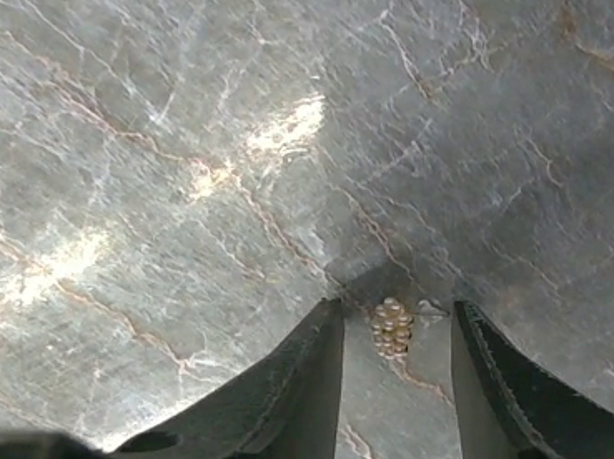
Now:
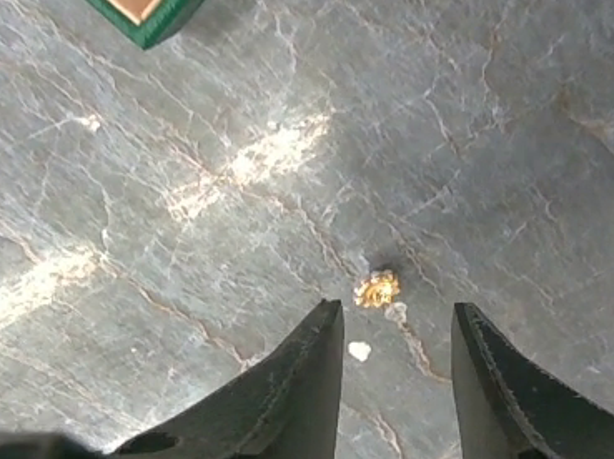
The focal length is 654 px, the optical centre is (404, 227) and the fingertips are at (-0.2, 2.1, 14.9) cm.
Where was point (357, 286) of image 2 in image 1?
[310, 270]
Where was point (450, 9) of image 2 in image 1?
out of view
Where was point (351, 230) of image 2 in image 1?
[298, 200]
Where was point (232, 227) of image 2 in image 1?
[149, 197]
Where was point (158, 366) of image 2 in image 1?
[82, 366]
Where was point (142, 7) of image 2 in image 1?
out of view
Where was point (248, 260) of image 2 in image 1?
[174, 238]
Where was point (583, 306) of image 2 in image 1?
[597, 295]
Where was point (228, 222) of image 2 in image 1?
[144, 191]
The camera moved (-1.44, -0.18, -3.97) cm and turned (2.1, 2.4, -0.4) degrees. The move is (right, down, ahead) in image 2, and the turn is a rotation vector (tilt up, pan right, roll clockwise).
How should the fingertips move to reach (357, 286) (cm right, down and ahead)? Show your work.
Same point in image 1: (310, 270)
Lens distortion: small
Corrected for the turn = (310, 270) rotated by (-2.1, -2.4, 0.4) degrees = (281, 294)
Disparity in x = 281 − 357 = -76 px
Pixels from centre = 281 − 404 = -123 px
Depth = (focal length × move right − pixels from centre × move ahead) / disparity = (654 × (-1.44) − (-123) × (-3.97)) / (-76) = (-941.76 − 488.31) / (-76) = -1430.07 / (-76) = 18.8 cm
Right of the camera = (x − centre x) × depth / focal length = (357 − 404) × 18.8 / 654 = -1.4 cm
Down from the camera = (y − centre y) × depth / focal length = (286 − 227) × 18.8 / 654 = 1.7 cm
From the fingertips = (right, down, depth) − fingertips = (-1.4, 1.7, 18.8) − (-0.2, 2.1, 14.9) = (-1.2, -0.4, 3.9) cm
Between the fingers? no
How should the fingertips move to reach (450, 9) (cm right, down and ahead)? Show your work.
Same point in image 1: out of view, so can't triangulate
Depth by eye ≈ 15.2 cm
Right of the camera = (x − centre x) × depth / focal length = (450 − 404) × 15.2 / 654 = 1.1 cm
Down from the camera = (y − centre y) × depth / focal length = (9 − 227) × 15.2 / 654 = -5.1 cm
From the fingertips = (right, down, depth) − fingertips = (1.1, -5.1, 15.2) − (-0.2, 2.1, 14.9) = (1.3, -7.2, 0.3) cm
Between the fingers? no
